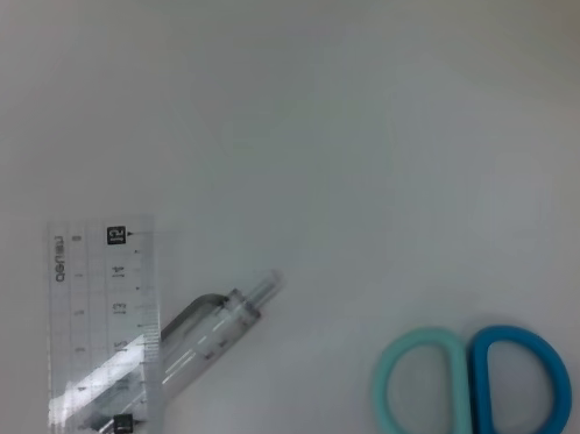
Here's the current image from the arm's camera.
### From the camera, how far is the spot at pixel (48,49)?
23.0 cm

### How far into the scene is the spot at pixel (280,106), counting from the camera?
21.7 cm

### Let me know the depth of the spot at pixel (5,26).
23.4 cm

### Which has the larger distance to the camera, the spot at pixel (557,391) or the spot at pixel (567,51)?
The spot at pixel (567,51)

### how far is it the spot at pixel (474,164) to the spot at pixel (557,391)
6.8 cm

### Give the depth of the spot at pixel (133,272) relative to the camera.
19.9 cm

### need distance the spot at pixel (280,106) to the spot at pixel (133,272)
6.7 cm

